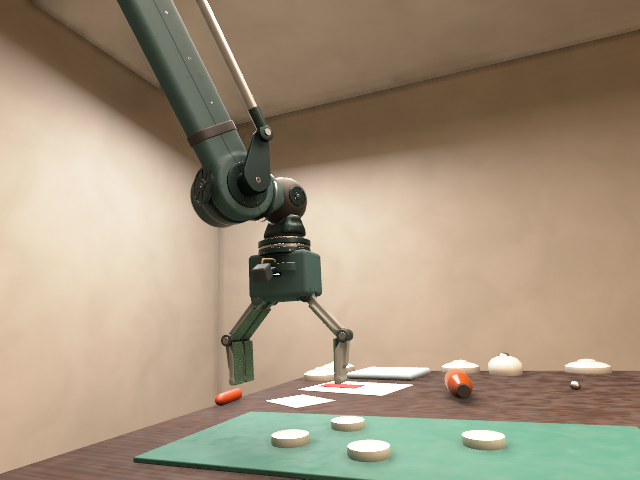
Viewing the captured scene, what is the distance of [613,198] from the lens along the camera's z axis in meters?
2.41

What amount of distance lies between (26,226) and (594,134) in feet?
9.94

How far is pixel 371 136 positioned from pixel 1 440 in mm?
2596

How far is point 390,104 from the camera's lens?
9.858 ft

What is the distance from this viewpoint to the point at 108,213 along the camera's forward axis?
2.40 metres

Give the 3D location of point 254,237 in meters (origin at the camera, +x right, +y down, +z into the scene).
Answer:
(-0.492, -0.019, 3.240)

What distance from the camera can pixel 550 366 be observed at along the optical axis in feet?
7.86

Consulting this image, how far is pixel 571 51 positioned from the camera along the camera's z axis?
2621 mm

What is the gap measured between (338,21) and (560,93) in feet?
4.63

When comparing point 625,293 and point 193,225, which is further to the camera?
point 193,225

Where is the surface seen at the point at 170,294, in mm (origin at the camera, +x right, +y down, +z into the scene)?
(-969, 353, 2796)

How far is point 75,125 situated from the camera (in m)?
2.26

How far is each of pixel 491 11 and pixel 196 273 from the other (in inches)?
95.91

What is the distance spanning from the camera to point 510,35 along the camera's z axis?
2508 mm

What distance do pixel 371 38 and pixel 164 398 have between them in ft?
8.13

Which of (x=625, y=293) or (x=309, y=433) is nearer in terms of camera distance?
(x=309, y=433)

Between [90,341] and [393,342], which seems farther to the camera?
[393,342]

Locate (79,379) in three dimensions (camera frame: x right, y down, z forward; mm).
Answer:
(-1187, 689, 2128)

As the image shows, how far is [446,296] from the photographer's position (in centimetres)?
266.0

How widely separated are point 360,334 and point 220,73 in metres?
1.91

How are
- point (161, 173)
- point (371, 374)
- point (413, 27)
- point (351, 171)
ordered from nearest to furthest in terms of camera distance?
point (371, 374) < point (413, 27) < point (161, 173) < point (351, 171)

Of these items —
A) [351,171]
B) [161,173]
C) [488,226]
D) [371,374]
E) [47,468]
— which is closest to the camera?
[47,468]

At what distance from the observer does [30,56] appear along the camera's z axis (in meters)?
2.07
